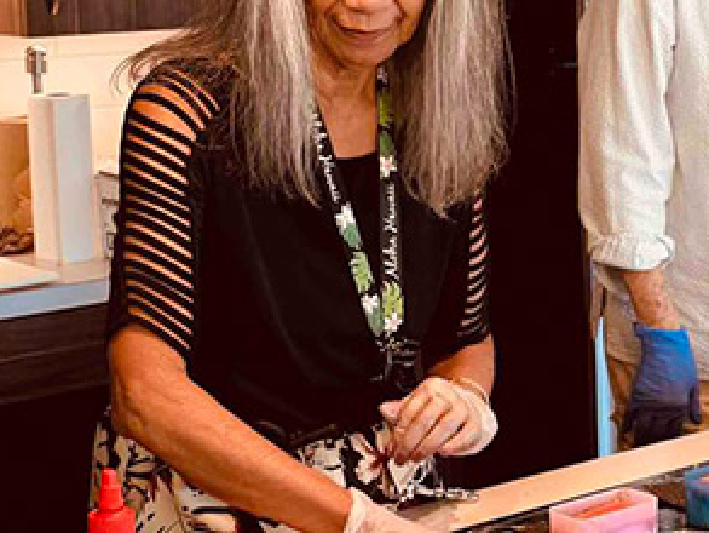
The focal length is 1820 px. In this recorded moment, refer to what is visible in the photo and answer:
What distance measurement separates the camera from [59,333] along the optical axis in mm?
3429

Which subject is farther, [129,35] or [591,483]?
[129,35]

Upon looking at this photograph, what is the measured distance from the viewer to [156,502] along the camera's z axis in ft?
6.35

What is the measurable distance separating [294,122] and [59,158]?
5.48 feet

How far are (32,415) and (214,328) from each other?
5.19 feet

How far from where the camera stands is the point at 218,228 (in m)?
1.93

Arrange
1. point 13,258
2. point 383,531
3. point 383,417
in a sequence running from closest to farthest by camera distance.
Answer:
point 383,531, point 383,417, point 13,258

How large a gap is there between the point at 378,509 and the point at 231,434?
7.4 inches

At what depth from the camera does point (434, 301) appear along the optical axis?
212cm

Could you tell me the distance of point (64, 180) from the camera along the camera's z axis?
3524 mm

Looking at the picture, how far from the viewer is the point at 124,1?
3.62m

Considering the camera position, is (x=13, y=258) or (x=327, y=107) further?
(x=13, y=258)

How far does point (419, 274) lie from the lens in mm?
2080

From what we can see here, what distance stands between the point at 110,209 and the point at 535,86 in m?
1.01

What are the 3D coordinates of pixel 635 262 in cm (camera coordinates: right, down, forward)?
(41, -1, 264)

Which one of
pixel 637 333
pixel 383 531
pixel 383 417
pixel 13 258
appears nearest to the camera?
pixel 383 531

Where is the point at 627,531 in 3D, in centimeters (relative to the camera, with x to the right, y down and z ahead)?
(27, 26, 180)

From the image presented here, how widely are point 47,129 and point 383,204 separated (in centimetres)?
162

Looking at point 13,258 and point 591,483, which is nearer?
point 591,483

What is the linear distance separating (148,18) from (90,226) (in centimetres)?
43

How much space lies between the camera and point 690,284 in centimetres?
273

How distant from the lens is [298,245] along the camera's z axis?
1976 mm

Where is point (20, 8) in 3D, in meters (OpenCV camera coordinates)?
(-0.64, -0.50, 3.56)
